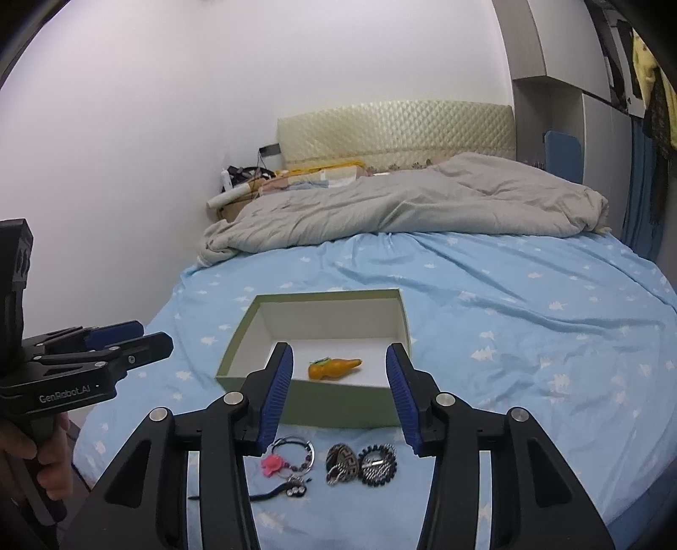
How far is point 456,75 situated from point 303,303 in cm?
198.3

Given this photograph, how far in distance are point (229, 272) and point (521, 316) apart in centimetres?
79.4

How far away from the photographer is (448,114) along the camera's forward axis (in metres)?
1.396

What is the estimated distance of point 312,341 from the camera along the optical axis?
473mm

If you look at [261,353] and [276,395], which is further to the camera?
[261,353]

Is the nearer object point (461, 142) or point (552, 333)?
point (552, 333)

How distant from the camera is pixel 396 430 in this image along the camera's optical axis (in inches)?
11.78

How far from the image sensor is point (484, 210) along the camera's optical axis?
70.7 cm

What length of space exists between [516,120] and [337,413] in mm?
2162

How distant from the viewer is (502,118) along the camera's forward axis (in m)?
1.311

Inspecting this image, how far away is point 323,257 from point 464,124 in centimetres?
153.9

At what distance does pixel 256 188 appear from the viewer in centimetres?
161.8

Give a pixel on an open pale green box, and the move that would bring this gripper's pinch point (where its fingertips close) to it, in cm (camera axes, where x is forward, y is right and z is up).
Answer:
(339, 408), offset (16.1, 0.3, -11.6)

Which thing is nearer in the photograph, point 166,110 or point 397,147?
point 166,110

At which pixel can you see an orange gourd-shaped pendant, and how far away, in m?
[334,368], 0.393 m

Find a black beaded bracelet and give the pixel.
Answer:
(378,466)

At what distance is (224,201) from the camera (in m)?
1.559

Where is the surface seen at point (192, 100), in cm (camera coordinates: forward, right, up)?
(122.1, -96.2, 122.0)

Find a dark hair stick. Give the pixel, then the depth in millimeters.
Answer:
(287, 487), 240 millimeters

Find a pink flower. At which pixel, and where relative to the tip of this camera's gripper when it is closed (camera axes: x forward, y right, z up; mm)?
(272, 464), offset (144, -84, -201)

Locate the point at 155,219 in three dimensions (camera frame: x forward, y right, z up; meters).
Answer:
(1.094, -0.941, 0.331)

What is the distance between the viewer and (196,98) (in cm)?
125.7
